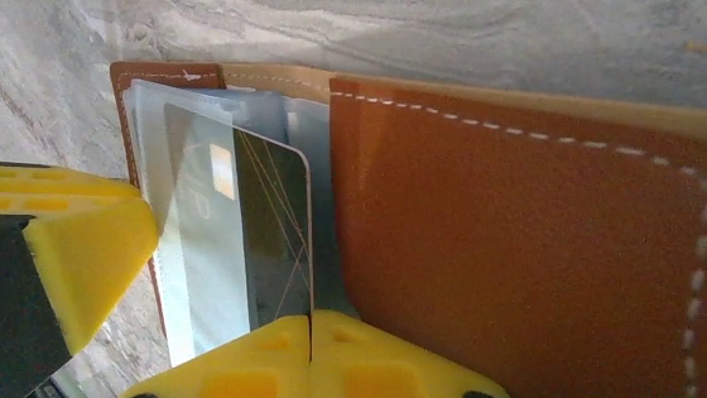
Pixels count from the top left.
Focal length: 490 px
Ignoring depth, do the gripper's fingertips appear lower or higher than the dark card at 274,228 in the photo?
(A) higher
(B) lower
B
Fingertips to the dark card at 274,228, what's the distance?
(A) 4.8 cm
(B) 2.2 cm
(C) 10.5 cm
B
